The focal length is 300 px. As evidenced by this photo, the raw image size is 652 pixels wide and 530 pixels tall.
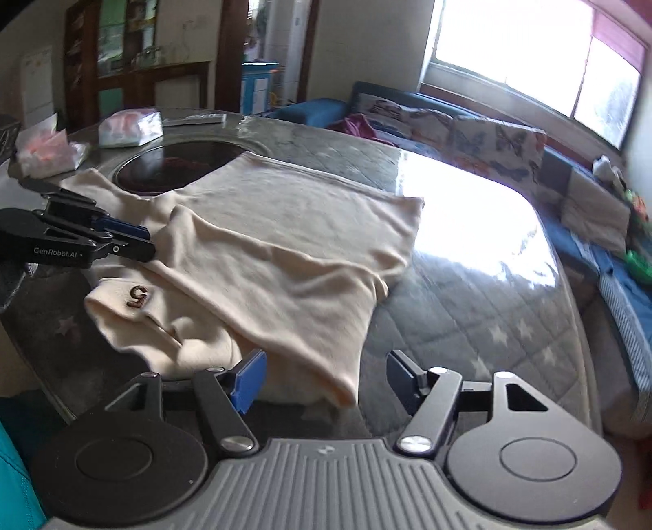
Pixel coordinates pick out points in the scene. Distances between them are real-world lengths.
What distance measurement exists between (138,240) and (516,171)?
1.892 m

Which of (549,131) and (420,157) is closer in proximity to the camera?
(420,157)

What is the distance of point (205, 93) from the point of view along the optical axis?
204.6 cm

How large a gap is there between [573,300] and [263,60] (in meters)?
4.060

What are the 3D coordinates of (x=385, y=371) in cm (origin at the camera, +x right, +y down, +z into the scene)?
(4.0, 6.0, 19.5)

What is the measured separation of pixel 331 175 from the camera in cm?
40.3

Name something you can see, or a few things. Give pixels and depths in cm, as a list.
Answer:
- grey quilted-cover table (469, 310): 25.2 cm

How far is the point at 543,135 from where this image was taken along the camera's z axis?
131.0 cm

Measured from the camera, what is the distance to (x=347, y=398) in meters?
0.163

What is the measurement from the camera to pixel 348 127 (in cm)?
141.5

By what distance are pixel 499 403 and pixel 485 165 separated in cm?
183.8

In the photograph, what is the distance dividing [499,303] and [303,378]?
21.0 cm

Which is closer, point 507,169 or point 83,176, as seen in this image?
point 83,176

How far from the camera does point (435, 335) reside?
0.225 metres

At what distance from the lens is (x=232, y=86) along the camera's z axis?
6.951ft

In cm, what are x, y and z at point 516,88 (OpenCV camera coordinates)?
(162.4, -165.7, 179.6)

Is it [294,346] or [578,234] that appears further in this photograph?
[578,234]

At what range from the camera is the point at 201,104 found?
6.957ft
